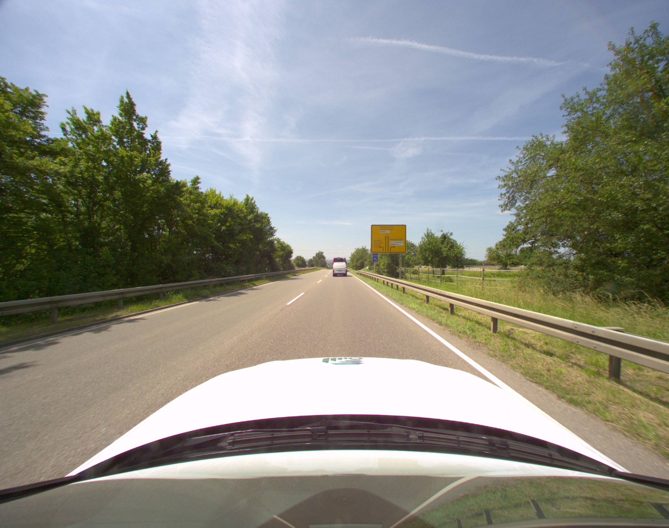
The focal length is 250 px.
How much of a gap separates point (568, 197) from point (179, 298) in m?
13.9

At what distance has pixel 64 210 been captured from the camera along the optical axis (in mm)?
11710

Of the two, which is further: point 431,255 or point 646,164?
point 431,255

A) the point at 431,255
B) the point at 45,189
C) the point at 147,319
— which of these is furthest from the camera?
the point at 431,255

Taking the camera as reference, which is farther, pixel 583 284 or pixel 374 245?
pixel 374 245

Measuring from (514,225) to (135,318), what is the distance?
67.6 ft

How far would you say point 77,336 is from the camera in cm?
577

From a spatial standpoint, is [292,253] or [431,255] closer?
[431,255]

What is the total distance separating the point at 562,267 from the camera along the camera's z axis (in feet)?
38.7

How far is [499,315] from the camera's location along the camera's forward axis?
5.00 metres

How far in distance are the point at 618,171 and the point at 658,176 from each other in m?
0.67

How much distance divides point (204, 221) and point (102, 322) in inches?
476

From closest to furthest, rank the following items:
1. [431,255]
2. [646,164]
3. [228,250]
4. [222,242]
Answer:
1. [646,164]
2. [228,250]
3. [222,242]
4. [431,255]

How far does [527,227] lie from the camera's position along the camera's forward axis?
13.0 m

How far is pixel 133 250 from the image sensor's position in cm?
1328

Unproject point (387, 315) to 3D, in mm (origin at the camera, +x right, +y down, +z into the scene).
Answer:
(1438, 1569, 7450)

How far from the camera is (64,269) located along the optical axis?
10.1 metres

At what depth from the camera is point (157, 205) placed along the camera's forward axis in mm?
15684

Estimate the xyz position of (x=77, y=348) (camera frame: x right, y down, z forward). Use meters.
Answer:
(-5.14, 1.67, 4.91)

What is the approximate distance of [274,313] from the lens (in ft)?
26.4

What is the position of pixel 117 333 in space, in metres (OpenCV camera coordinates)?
(-5.24, 1.67, 5.92)

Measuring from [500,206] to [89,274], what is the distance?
16145 millimetres

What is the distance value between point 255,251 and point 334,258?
26480 mm
